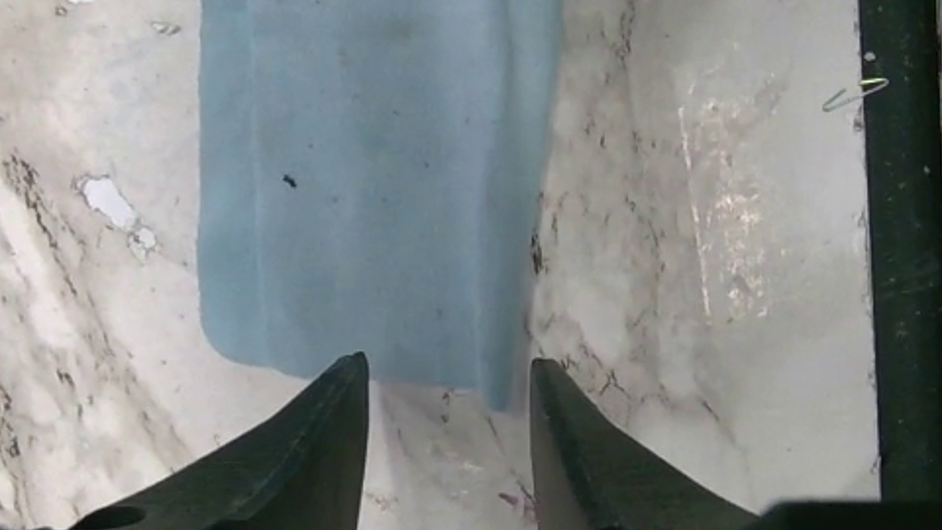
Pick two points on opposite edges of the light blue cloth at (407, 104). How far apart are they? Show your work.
Real span ≈ 7.0 cm
Opposite edges: (203, 104), (550, 104)
Span in the image = 550 - 203 = 347 px
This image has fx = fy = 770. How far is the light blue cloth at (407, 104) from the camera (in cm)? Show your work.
Distance = focal length · real span / span in the image = 770 · 7.0 / 347 = 15.5 cm
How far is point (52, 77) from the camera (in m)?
0.155
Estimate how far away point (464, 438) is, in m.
0.168
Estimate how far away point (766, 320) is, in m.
0.158
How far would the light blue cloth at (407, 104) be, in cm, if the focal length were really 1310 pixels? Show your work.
Distance = focal length · real span / span in the image = 1310 · 7.0 / 347 = 26.4 cm
